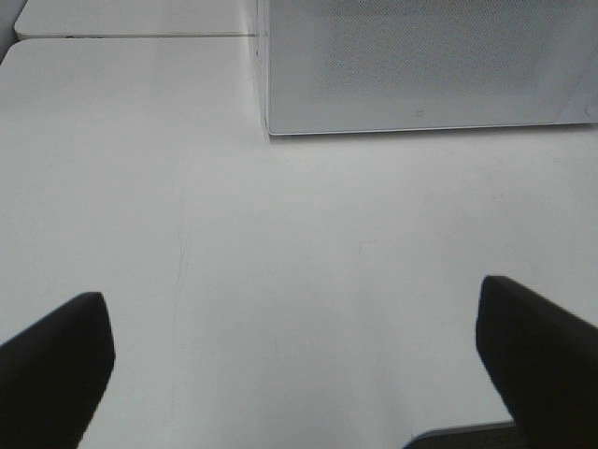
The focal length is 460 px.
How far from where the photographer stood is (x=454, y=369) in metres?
0.385

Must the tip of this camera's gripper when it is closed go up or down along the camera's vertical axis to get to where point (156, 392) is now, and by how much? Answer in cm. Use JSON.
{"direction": "down", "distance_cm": 11.5}

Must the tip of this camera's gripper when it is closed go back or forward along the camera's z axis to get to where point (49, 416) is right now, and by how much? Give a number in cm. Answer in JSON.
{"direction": "back", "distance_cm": 2.8}

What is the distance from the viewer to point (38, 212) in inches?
18.53

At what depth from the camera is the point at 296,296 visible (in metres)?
0.422

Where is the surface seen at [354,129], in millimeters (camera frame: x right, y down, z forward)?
(68, -89, 549)

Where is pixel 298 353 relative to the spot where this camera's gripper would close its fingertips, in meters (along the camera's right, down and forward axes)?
(0.001, 0.093, 0.267)

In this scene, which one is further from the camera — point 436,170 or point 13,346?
point 436,170

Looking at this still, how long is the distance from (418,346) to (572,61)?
0.361 m

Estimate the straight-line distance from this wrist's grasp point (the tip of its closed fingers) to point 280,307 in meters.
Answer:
0.299

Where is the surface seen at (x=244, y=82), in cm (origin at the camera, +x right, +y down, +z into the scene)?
(-7.2, -16.6, 63.2)

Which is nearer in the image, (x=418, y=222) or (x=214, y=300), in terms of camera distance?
(x=214, y=300)

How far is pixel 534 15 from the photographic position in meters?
0.463

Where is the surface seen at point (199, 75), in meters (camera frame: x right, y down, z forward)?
(-0.135, -0.177, 0.638)

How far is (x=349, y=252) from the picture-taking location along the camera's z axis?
0.456 m

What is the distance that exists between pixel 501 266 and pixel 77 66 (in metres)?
0.590

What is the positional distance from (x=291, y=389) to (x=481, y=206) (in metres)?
0.285

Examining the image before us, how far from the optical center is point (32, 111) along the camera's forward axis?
22.57 inches

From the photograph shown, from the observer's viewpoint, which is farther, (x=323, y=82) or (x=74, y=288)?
(x=323, y=82)

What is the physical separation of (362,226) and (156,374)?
0.237m

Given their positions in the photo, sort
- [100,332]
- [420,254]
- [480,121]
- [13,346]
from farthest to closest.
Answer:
1. [480,121]
2. [420,254]
3. [100,332]
4. [13,346]

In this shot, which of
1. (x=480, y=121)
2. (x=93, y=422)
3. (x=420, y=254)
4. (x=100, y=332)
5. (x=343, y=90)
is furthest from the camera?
(x=480, y=121)

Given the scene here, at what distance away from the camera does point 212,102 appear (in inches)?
23.65

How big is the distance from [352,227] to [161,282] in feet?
0.641

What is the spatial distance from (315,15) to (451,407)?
14.03 inches

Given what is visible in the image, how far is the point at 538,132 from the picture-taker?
58.8 cm

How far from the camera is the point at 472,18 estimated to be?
45.6 cm
